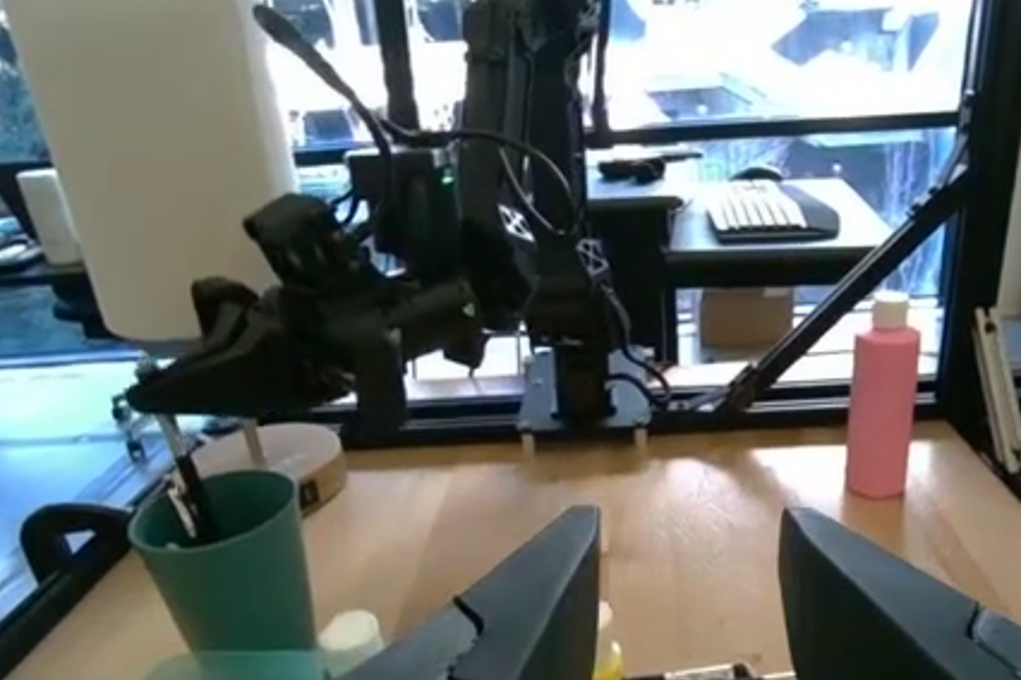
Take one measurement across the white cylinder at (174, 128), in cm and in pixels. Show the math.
Real size ≈ 14.8 cm
Opposite edges: (56, 163), (275, 99)
Size in pixels = √((275 - 56)² + (163 - 99)²) = 228 px
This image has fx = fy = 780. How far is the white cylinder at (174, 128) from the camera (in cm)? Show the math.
Depth = focal length × real size / size in pixels = 780 × 14.8 / 228 = 50.6 cm
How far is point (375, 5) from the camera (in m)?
1.096
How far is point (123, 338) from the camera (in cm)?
56.8
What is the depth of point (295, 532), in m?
0.434
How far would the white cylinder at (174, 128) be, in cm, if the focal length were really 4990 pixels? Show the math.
Depth = focal length × real size / size in pixels = 4990 × 14.8 / 228 = 323.9 cm
